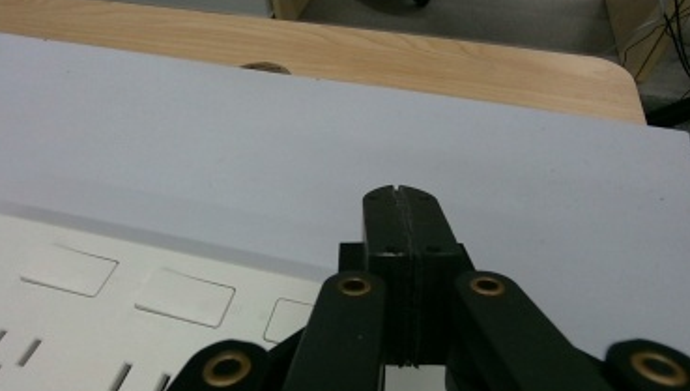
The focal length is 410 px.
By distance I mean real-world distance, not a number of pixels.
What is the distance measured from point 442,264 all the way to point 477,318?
0.054ft

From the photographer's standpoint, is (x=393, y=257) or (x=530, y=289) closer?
(x=393, y=257)

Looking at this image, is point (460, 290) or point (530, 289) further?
point (530, 289)

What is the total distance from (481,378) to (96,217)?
184 mm

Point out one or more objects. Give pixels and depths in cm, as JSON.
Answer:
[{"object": "power strip", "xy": [85, 326], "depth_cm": 12.8}]

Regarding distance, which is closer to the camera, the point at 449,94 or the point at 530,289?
the point at 530,289

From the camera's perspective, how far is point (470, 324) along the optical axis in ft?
0.21

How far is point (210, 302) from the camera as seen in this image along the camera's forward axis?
0.13m

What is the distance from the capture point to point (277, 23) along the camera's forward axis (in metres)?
0.33

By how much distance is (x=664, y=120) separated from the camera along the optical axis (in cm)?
94.3

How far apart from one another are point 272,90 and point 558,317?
0.19 meters

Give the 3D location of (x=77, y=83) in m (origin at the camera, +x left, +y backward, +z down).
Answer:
(0.164, -0.254, -0.069)

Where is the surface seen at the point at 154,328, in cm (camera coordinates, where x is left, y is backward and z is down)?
(5.8, -12.6, 4.1)

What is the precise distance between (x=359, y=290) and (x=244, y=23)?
0.32m

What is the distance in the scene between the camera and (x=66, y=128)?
228 mm

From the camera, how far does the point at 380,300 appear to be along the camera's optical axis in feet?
0.22

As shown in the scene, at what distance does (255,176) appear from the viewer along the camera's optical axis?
19.8 cm

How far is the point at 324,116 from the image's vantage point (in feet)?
0.73
